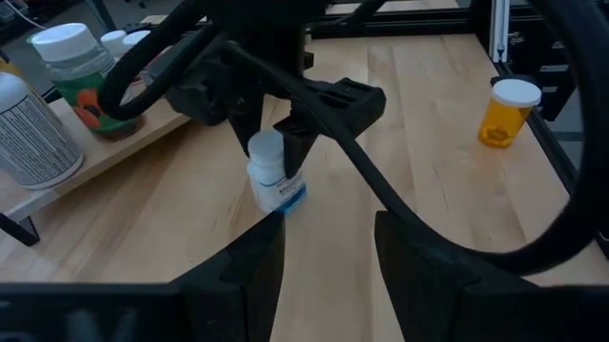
Operator: How far off is the point at column 277, row 233 from whoever took this picture (cm)? Digits only.
Robot: 8.6
Operator: The point at column 402, row 256 — depth (cm)? Digits only.
Robot: 8.4
Operator: Which is further off, the point at column 175, row 77 or the point at column 360, row 324?
Robot: point at column 360, row 324
